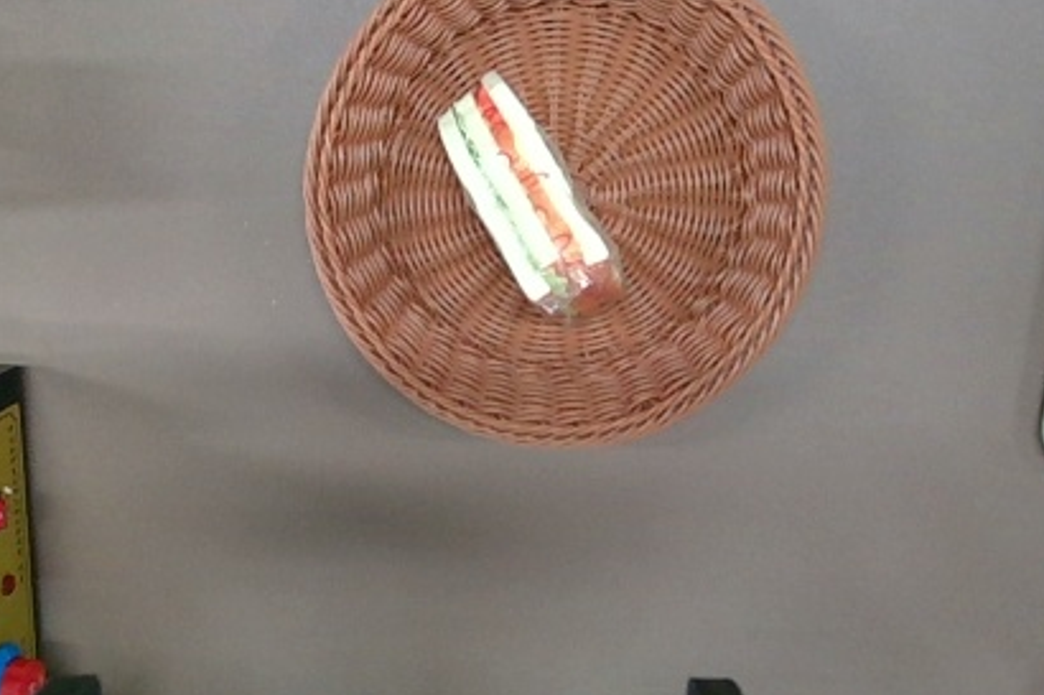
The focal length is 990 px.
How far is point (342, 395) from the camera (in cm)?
65.3
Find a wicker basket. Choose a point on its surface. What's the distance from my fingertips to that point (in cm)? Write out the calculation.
Where the fingertips would meet: pixel (402, 693), depth ≈ 16.3 cm
Wicker basket: pixel (658, 72), depth ≈ 57.8 cm
Ahead = object depth - fingertip depth = 57.8 - 16.3 = 41.5 cm
Right of the fingertips ≈ 11.9 cm
Down from the fingertips ≈ -23.1 cm
Total distance = √(ahead² + right² + down²) = √(41.5² + 11.9² + (-23.1)²) = 49.0 cm
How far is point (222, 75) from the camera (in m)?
0.607
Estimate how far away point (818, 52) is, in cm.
58.5
